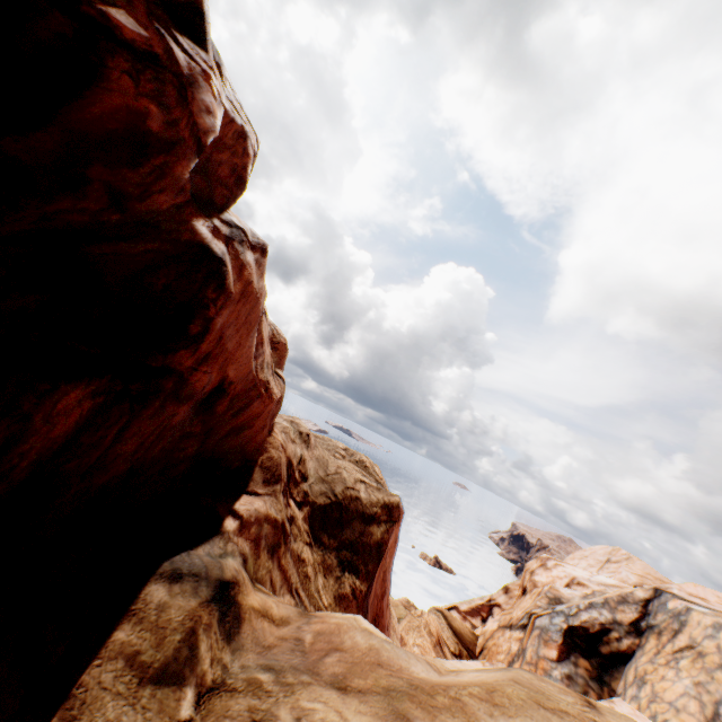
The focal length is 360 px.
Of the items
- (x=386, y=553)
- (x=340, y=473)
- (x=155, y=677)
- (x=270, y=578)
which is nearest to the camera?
(x=155, y=677)

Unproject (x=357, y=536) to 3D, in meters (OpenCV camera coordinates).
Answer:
(-0.14, 6.34, 13.05)

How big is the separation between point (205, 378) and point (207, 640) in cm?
453

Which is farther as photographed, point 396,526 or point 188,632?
point 396,526

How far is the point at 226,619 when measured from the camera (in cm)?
601

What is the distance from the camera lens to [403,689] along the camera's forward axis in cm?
521

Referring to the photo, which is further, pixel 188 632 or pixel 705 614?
pixel 705 614

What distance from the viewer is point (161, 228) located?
5707mm

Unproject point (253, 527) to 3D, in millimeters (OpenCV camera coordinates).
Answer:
(-2607, 4026, 8734)

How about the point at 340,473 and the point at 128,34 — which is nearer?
the point at 128,34

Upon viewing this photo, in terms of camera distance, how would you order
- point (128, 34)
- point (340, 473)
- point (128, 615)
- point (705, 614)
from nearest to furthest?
point (128, 34) → point (128, 615) → point (340, 473) → point (705, 614)

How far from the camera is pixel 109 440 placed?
579cm

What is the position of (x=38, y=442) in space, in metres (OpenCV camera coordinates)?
(-4.15, 1.05, 4.65)

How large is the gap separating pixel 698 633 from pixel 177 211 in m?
27.1

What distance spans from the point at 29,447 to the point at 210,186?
534 cm

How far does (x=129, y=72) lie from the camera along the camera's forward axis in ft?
14.2

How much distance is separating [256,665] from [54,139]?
7826mm

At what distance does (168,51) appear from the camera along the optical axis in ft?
15.9

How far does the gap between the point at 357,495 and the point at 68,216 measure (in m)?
12.6

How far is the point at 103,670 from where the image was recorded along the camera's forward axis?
14.8ft

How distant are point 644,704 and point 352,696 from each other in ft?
68.1

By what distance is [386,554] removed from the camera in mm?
14180

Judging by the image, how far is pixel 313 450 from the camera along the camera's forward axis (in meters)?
16.3
